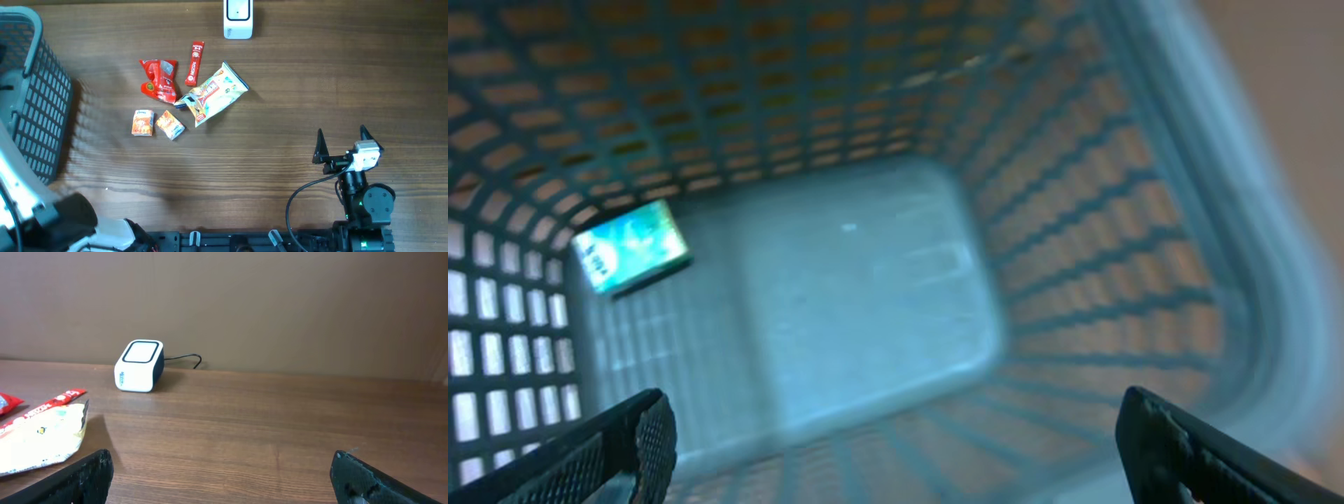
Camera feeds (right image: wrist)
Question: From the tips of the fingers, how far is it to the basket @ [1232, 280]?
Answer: Around 190 millimetres.

